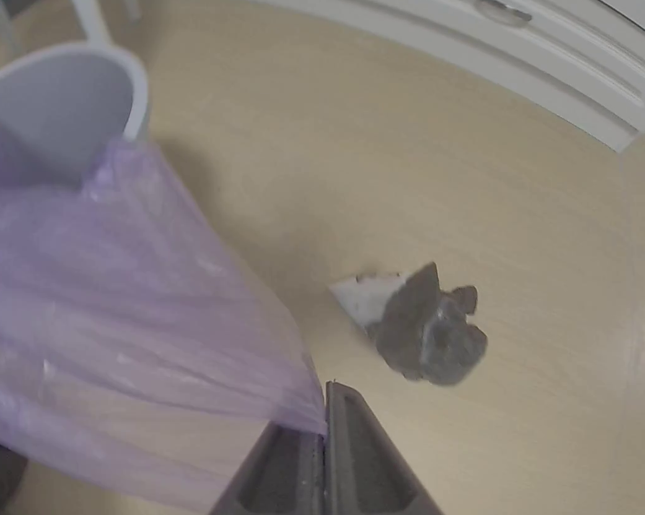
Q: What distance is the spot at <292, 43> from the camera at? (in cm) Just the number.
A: 58.0
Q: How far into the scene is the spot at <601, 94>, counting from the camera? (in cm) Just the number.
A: 46.3
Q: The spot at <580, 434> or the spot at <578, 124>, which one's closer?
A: spot at <580, 434>
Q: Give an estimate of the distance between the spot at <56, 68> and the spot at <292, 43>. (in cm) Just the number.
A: 50.8
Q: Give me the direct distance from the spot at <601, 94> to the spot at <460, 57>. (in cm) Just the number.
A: 30.5
